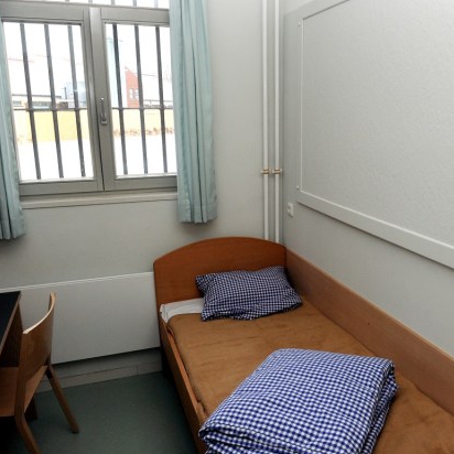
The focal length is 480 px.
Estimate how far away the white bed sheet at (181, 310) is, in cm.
285.4
